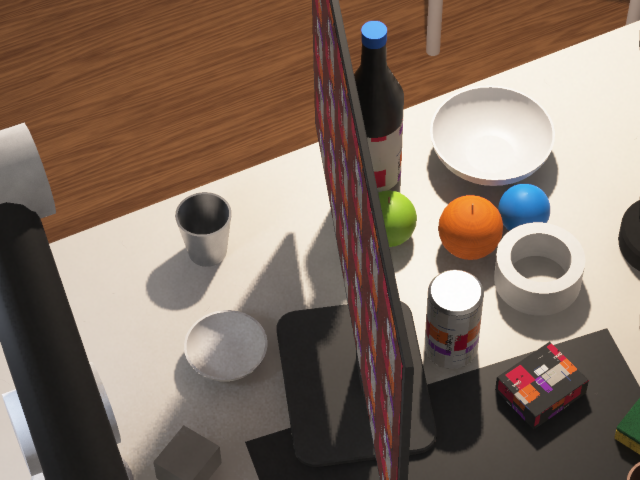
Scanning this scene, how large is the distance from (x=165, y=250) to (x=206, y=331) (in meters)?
0.148

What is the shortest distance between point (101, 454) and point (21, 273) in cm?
18.2

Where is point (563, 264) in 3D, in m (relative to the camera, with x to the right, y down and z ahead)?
(0.309, 0.031, 2.091)

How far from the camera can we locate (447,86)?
3236 millimetres

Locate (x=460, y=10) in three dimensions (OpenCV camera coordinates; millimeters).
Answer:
(287, -468, 3361)

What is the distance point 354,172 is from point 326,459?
43.1cm

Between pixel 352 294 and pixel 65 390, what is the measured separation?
0.436 m

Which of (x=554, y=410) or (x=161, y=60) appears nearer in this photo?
(x=554, y=410)

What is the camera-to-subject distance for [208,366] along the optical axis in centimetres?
201.2

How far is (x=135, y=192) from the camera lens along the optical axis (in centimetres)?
308.7

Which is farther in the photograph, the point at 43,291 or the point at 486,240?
the point at 486,240

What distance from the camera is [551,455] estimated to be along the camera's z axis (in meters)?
1.933

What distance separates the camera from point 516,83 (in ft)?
7.516

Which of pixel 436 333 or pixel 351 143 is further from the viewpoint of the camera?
pixel 436 333

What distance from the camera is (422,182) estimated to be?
7.174 feet

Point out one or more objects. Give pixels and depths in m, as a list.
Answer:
- cup [204, 227]: 2.122 m
- block [188, 457]: 1.897 m

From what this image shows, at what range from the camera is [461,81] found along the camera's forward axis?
127.68 inches

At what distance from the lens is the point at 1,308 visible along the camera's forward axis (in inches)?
59.62
